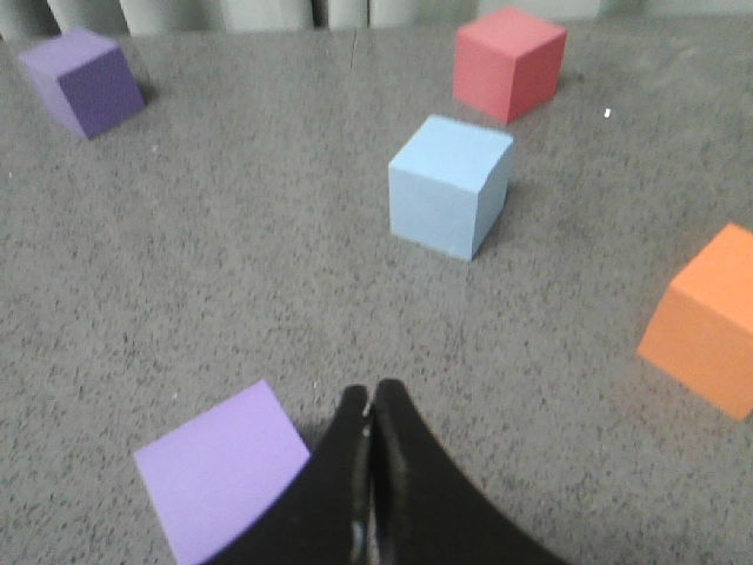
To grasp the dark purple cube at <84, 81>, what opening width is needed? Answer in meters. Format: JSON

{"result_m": 0.083}

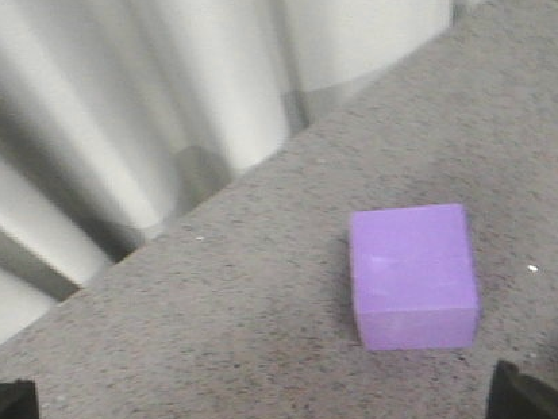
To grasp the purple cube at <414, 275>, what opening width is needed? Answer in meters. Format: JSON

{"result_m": 0.060}

